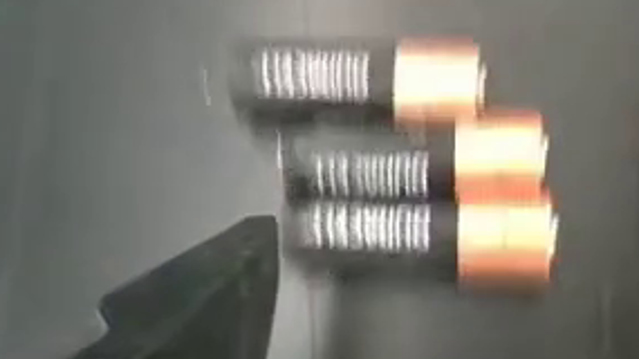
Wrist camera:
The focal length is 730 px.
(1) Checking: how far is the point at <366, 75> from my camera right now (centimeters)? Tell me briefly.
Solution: About 15.4 cm.
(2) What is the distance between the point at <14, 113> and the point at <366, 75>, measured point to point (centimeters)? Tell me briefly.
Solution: Roughly 8.4 cm.
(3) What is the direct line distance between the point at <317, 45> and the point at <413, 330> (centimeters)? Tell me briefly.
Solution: Roughly 6.7 cm.
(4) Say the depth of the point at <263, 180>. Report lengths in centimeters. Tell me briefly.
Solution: Close to 16.1 cm.
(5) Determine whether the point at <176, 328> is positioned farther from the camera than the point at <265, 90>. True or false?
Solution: False
